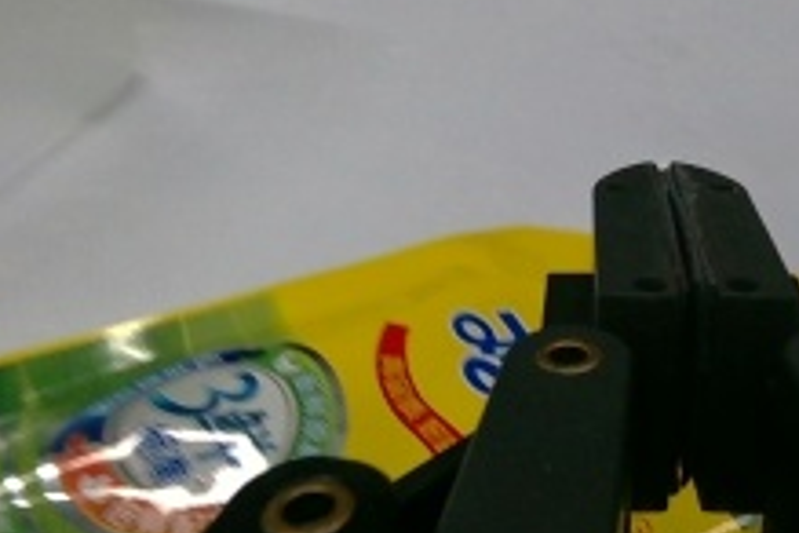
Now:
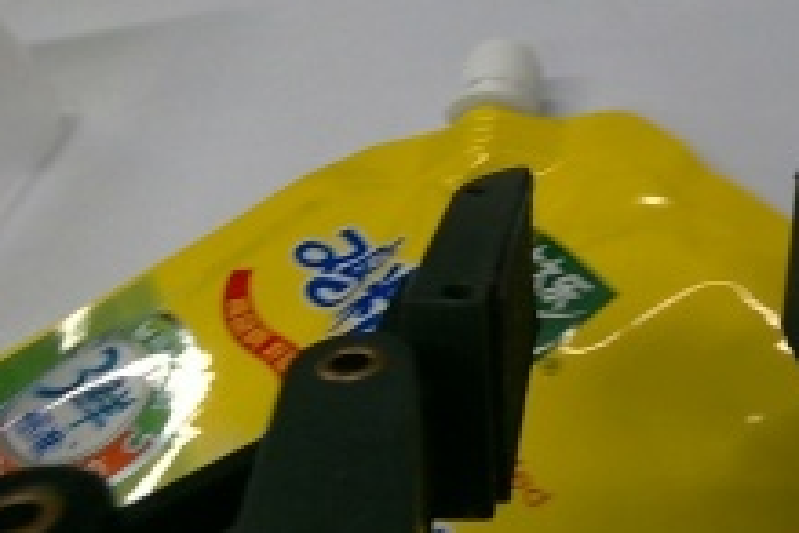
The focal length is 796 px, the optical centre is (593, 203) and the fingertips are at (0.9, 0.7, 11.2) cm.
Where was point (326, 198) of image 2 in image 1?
[482, 270]
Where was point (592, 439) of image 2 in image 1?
out of view
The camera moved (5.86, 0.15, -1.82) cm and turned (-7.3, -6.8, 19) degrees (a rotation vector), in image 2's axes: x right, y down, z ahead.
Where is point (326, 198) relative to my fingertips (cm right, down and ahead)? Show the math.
Match in image 1: (482, 270)
Lens distortion: small
With the camera's turn undone = (482, 270) rotated by (7.3, 6.8, -19) degrees = (587, 187)
Shift in x = 587 - 326 = 261 px
Pixels from centre = 587 - 593 = -6 px
Depth = (focal length × move right - pixels from centre × move ahead) / shift = (796 × 5.86 - (-6) × (-1.82)) / 261 = (4664.56 - 10.92) / 261 = 4653.64 / 261 = 17.8 cm
Right of the camera = (x - centre x) × depth / focal length = (326 - 593) × 17.8 / 796 = -6.0 cm
Down from the camera = (y - centre y) × depth / focal length = (198 - 203) × 17.8 / 796 = -0.1 cm
From the fingertips = (right, down, depth) - fingertips = (-6.0, -0.1, 17.8) - (0.9, 0.7, 11.2) = (-6.9, -0.8, 6.6) cm
Is that point where the fingertips would close? no
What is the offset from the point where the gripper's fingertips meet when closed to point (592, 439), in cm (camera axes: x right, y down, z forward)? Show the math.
Match in image 1: out of view, so can't triangulate
Estimated depth ≈ 13.0 cm
Right of the camera = (x - centre x) × depth / focal length = (592 - 593) × 13.0 / 796 = 0.0 cm
Down from the camera = (y - centre y) × depth / focal length = (439 - 203) × 13.0 / 796 = 3.9 cm
From the fingertips = (right, down, depth) - fingertips = (0.0, 3.9, 13.0) - (0.9, 0.7, 11.2) = (-0.9, 3.2, 1.8) cm
Is that point where the fingertips would close? no
